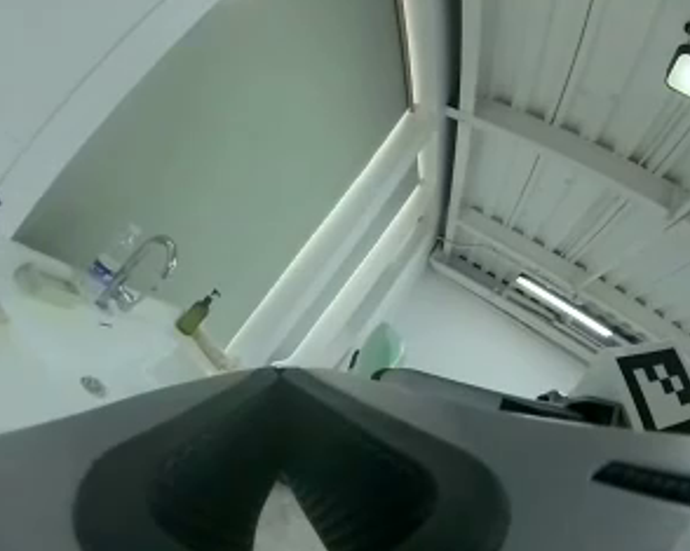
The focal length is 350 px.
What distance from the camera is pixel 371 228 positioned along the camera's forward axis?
108.32 inches

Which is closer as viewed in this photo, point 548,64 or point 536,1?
point 536,1

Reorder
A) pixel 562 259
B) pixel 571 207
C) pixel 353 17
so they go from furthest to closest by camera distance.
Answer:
pixel 562 259, pixel 571 207, pixel 353 17

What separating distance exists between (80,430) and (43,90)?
69.9 centimetres

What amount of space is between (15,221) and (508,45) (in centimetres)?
231.7

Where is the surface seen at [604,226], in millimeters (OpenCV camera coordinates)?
(2071, -302, 2581)

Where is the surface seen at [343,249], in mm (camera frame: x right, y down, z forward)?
(-5, -152, 2138)

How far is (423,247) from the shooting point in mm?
3923

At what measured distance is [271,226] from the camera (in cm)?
167.4

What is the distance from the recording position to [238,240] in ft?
5.011

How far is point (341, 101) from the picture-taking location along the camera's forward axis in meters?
1.552

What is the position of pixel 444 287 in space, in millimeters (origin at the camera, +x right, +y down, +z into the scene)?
(1247, 165, 4516)

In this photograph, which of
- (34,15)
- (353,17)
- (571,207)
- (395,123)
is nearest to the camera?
(34,15)

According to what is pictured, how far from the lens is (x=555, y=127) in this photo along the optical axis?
2013 millimetres

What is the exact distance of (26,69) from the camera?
386mm

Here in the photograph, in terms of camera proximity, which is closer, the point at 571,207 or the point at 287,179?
the point at 287,179

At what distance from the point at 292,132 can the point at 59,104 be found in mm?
1014

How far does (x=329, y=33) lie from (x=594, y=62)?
4.590 ft

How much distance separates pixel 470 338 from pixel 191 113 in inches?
163.66

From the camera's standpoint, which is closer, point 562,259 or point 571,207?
point 571,207

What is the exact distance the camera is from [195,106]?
3.074ft

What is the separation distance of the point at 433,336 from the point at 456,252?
106.0 centimetres

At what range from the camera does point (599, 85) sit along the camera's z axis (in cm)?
157.9
